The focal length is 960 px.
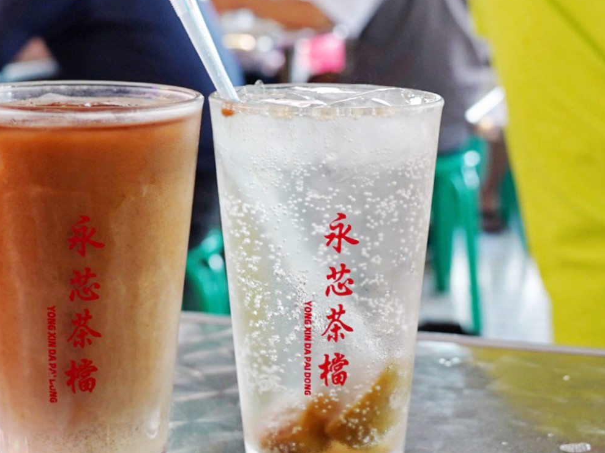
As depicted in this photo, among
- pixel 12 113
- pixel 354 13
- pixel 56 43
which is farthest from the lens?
pixel 354 13

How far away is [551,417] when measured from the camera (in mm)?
727

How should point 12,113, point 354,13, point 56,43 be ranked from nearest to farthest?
1. point 12,113
2. point 56,43
3. point 354,13

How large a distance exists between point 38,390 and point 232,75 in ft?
4.41

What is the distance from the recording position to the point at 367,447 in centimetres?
58

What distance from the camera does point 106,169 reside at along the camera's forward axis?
521mm

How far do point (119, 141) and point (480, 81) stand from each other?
115 inches

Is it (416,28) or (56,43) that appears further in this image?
(416,28)

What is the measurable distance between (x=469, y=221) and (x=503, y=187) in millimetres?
1644

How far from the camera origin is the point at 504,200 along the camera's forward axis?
488 centimetres

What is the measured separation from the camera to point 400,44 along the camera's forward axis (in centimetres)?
318

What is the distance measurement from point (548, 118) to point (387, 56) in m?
2.01

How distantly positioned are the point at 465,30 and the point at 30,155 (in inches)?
111

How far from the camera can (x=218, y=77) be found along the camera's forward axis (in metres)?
0.57

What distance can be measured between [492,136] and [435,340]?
3.91 m

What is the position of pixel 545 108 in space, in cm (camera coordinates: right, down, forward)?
(30, -15, 120)

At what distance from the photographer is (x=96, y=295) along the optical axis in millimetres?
537

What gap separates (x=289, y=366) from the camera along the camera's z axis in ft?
1.85

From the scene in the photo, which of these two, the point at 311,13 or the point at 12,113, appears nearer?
the point at 12,113

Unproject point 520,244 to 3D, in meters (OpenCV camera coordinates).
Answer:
(1.02, 0.09, 4.56)

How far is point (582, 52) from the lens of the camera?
1138 millimetres

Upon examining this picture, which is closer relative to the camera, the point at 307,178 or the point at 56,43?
the point at 307,178

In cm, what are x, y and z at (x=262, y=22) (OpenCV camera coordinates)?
(-15, -77, 360)
